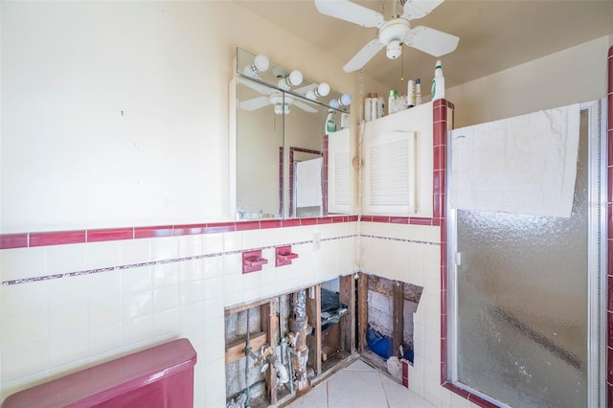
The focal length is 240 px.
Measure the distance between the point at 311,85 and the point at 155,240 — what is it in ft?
3.97

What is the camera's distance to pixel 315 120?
5.24 ft

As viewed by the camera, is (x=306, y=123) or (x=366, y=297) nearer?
(x=306, y=123)

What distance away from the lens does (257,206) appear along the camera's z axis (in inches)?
51.6

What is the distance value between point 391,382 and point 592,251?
127cm

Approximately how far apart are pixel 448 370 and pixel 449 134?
52.9 inches

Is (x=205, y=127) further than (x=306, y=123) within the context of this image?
No

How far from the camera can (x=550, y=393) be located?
1.11 m

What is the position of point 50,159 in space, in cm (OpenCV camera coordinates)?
(-88, -15, 84)

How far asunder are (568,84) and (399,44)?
1420mm

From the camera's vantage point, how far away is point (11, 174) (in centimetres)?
78

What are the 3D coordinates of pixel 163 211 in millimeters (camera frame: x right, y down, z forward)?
(-618, 31, 1056)

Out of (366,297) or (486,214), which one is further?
(366,297)

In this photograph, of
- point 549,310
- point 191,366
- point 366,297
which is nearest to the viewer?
point 191,366

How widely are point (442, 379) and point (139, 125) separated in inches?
78.6

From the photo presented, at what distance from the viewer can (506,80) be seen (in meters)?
1.82

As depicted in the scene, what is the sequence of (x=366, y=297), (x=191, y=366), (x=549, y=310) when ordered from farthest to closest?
(x=366, y=297), (x=549, y=310), (x=191, y=366)

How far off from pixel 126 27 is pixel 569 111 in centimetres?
184

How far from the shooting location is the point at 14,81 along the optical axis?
0.79 metres

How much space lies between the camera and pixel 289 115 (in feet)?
4.75

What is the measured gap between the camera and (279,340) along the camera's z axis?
1511mm

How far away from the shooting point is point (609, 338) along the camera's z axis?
0.93m

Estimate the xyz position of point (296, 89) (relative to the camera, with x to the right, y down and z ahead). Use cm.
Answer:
(-6, -68, 145)
